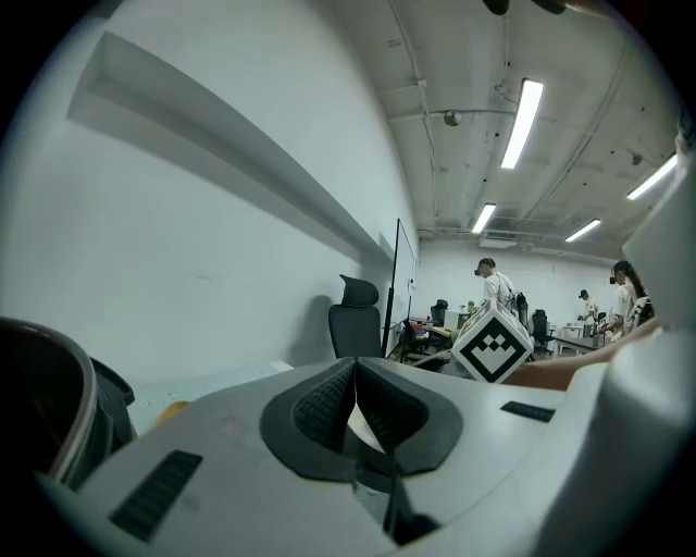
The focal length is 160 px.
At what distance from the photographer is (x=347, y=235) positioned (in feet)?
3.68

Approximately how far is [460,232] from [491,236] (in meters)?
0.84

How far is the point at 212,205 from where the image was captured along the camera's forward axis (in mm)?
387

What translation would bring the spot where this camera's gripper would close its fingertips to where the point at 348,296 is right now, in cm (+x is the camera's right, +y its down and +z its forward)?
(-2.0, 3.8, 68.2)

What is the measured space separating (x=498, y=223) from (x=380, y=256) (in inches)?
150.36

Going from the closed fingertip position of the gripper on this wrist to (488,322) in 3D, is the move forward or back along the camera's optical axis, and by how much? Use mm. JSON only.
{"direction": "forward", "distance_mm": 23}

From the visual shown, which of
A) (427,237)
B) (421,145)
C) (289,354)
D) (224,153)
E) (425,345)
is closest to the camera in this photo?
(224,153)

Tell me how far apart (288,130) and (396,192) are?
1622 millimetres

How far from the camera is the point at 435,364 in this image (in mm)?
222

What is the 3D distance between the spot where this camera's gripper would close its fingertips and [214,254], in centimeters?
53.9

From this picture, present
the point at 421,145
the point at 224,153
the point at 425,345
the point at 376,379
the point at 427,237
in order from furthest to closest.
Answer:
the point at 427,237
the point at 425,345
the point at 421,145
the point at 224,153
the point at 376,379

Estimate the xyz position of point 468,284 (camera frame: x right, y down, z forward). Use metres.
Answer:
(3.135, 0.185, 3.861)

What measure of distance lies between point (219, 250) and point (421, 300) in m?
4.59

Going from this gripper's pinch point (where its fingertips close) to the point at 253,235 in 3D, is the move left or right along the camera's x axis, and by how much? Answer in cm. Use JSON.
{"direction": "left", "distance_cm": 35.8}

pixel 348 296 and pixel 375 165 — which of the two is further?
pixel 375 165

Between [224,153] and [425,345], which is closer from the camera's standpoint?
[224,153]

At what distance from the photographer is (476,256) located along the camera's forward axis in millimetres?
3902

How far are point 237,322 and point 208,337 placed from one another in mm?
112

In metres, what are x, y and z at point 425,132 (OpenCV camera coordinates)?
(0.895, -1.749, 1.484)

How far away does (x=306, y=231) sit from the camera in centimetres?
77.2

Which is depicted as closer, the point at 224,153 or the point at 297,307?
the point at 224,153

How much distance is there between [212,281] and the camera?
1.366ft

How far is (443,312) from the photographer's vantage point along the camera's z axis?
10.741 ft

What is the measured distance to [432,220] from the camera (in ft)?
11.52

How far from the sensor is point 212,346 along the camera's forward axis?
16.15 inches

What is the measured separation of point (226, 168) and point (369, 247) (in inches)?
44.21

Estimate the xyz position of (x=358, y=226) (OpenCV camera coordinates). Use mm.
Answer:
(44, -313, 982)
